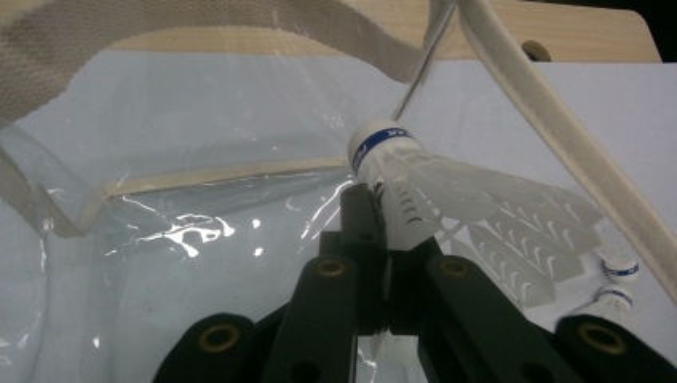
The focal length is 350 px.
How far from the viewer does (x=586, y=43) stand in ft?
1.560

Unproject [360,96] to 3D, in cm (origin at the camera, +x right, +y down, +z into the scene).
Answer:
(2.0, -8.9, 32.2)

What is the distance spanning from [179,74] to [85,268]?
0.522 feet

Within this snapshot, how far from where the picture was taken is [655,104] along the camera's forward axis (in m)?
0.455

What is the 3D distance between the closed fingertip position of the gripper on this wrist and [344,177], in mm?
183

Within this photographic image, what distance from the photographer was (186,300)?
0.242m

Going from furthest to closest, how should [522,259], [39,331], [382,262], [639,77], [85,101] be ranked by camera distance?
[639,77]
[85,101]
[39,331]
[522,259]
[382,262]

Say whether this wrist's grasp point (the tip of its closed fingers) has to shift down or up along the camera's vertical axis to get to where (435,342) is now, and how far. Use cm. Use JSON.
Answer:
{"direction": "down", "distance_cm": 2.3}

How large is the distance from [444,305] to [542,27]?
521mm

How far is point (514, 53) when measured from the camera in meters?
0.099

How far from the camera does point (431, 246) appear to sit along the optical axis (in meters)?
0.084

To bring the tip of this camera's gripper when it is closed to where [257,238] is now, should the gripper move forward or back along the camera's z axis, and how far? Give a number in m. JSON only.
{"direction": "forward", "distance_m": 0.151}

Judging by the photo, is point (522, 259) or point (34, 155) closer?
point (522, 259)

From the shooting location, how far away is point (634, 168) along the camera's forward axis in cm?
41.4

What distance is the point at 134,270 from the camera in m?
0.238

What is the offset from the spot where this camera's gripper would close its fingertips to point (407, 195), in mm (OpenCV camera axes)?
(11, -6, -13)

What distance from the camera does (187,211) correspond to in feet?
0.835

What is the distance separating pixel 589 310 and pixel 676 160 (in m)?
0.265

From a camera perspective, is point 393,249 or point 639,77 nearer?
point 393,249

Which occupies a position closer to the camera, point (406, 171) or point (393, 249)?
point (393, 249)

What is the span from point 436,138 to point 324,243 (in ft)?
0.897

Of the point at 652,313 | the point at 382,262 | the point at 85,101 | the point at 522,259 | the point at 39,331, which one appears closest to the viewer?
the point at 382,262

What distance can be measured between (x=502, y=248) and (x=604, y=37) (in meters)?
0.555

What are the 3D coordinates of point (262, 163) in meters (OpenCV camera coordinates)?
(-0.060, -0.022, 0.274)

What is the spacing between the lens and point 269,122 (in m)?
0.290

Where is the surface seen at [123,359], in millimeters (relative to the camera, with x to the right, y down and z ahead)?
(-141, 111, 226)
